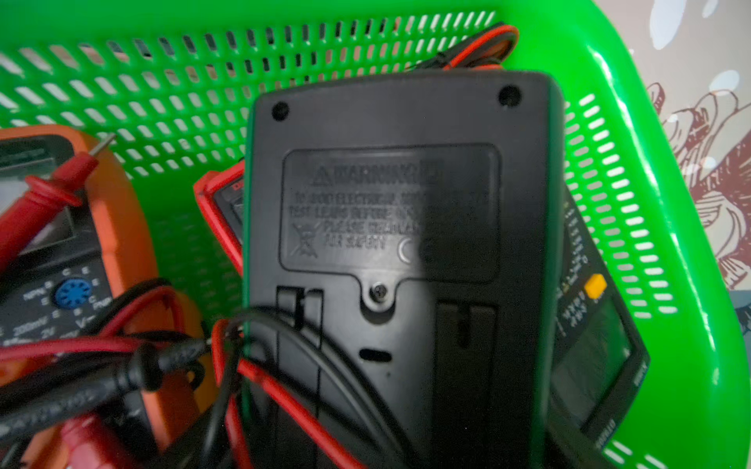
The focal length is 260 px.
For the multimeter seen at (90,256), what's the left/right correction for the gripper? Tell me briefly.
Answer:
I'd say 9.5 cm left.
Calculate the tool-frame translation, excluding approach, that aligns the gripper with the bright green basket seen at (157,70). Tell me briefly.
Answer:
It's 8.3 cm left and 9.4 cm up.
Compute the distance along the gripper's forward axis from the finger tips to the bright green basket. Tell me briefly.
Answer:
5.0 cm ahead.
